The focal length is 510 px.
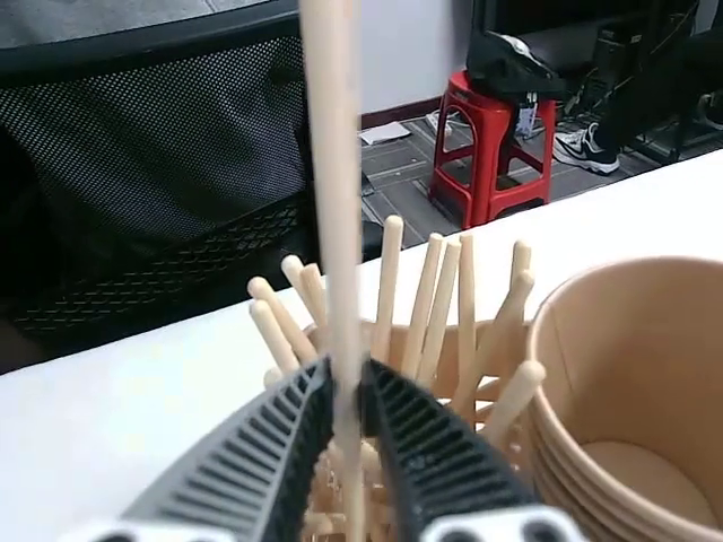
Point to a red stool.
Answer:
(493, 141)

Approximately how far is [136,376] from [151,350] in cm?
1.7

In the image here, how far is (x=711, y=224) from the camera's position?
36.1cm

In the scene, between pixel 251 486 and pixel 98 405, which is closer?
pixel 251 486

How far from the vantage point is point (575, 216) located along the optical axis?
36.9 cm

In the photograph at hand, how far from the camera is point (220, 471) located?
88 millimetres

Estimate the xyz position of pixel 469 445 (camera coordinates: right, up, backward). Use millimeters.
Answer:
(22, -33, -95)

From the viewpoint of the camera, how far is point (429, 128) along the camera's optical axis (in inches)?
75.93

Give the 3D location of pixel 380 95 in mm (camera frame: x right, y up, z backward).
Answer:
(114, 636, -1933)

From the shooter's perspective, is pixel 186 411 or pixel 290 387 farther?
pixel 186 411

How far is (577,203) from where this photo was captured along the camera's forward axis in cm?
37.7

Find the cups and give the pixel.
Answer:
(633, 361)

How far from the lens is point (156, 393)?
0.29 meters

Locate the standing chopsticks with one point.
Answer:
(447, 300)

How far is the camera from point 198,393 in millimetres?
287

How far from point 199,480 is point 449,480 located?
4.2cm

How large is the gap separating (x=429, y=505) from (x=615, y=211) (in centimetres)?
34.7

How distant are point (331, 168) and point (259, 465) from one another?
56 millimetres

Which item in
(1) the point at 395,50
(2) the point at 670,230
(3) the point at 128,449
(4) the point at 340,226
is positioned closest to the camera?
(4) the point at 340,226

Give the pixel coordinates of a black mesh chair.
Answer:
(159, 168)

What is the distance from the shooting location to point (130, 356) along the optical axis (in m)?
0.30
